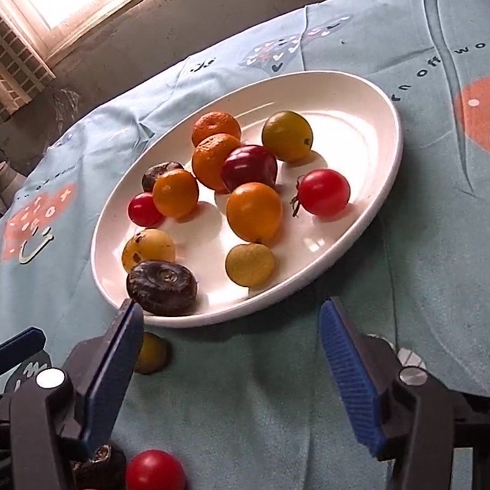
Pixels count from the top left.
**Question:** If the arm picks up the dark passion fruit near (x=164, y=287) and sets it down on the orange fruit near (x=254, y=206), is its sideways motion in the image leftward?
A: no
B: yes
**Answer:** A

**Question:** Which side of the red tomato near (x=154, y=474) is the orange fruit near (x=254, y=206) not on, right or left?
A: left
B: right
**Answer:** A

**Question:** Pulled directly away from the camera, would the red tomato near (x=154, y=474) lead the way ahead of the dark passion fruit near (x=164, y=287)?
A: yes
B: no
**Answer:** B

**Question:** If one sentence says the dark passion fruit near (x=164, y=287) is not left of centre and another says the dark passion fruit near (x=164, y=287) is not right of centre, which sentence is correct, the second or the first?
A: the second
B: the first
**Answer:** A

